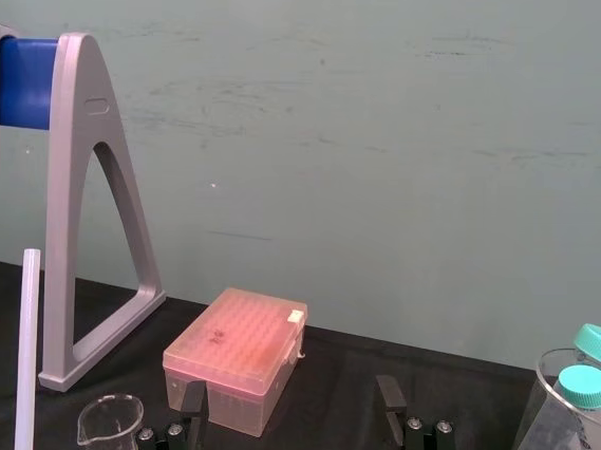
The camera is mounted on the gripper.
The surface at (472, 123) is 20cm above the tabletop.
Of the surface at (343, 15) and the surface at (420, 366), the surface at (343, 15) is higher.
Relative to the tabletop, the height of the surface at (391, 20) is 32cm.
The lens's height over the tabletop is 25cm.
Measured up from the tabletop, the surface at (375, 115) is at 20cm.
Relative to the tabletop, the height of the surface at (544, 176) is 14cm.
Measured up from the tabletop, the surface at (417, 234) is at 3cm.
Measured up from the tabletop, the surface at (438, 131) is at 18cm.
